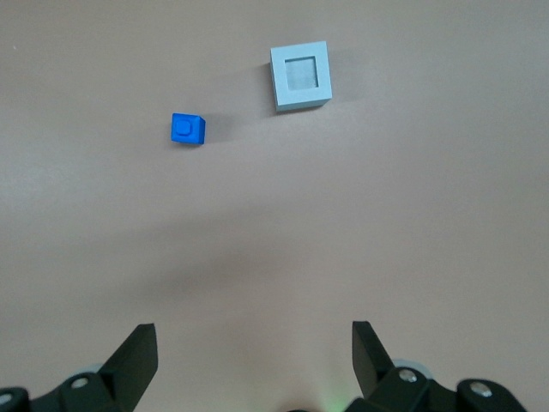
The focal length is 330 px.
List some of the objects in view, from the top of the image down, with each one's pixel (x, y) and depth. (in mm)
1. light blue square block: [300, 72], 538 mm
2. small blue cube: [186, 129], 543 mm

